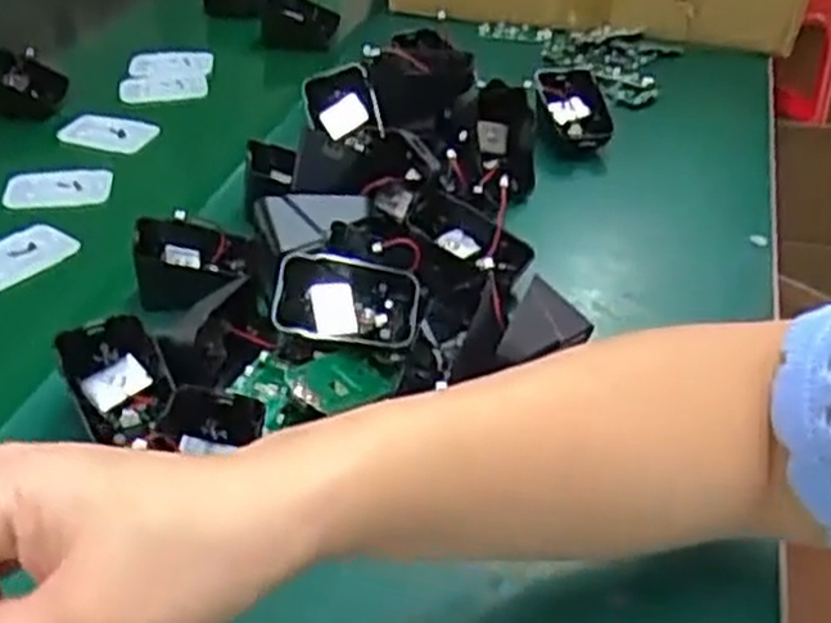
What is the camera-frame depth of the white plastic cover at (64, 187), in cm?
63.6
